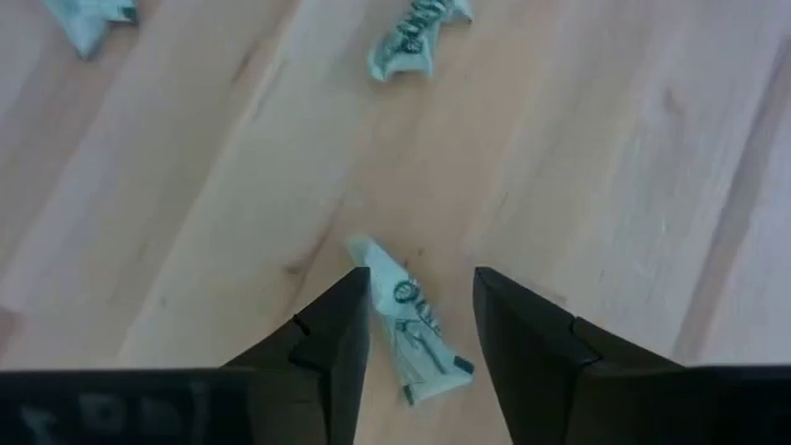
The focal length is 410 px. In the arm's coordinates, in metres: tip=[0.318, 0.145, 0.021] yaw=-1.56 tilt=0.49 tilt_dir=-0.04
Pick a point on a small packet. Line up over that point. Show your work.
Small packet: pixel (435, 370)
Spot straight below the gripper: (421, 286)
Offset right in the picture ≈ 0.004 m
Offset up in the picture ≈ -0.026 m
Picture right, in the arm's axes = (cos(yaw), sin(yaw)) = (cos(-1.56), sin(-1.56)) = (0.011, -1.000)
Picture up, in the arm's axes = (-sin(yaw), cos(yaw)) = (1.000, 0.011)
Move = offset right × picture right + offset up × picture up = 0.004 × (0.011, -1.000) + (-0.026) × (1.000, 0.011) = (-0.026, -0.004) m
Goal = tip + move = (0.318, 0.145) + (-0.026, -0.004) = (0.292, 0.141) m
Length of the move = √((-0.026)² + (-0.004)²) = 0.026 m
Lined up before the move (within 0.02 m)? 0.026 ≥ 0.02, so no
